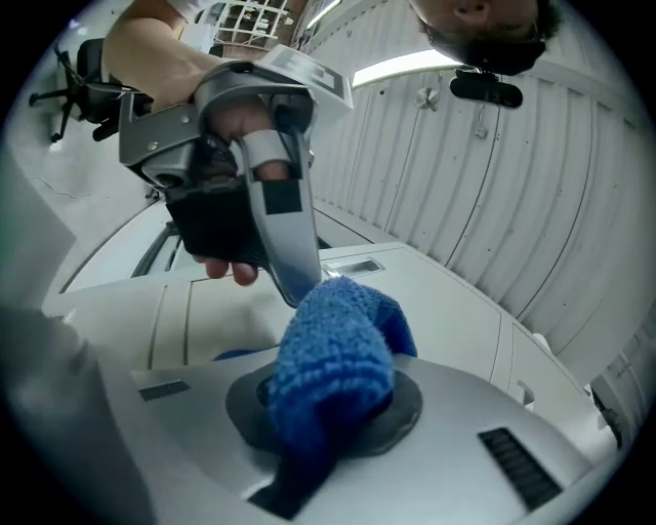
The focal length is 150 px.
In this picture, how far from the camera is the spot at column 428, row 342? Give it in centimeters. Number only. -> 13.7
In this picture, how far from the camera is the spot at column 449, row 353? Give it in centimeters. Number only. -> 12.7
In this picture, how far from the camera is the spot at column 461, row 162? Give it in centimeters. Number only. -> 87.6
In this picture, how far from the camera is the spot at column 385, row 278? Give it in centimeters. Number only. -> 23.0
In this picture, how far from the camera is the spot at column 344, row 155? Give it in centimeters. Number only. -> 191.1
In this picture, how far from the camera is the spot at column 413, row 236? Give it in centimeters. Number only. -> 137.8
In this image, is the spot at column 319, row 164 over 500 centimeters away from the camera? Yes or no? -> No.
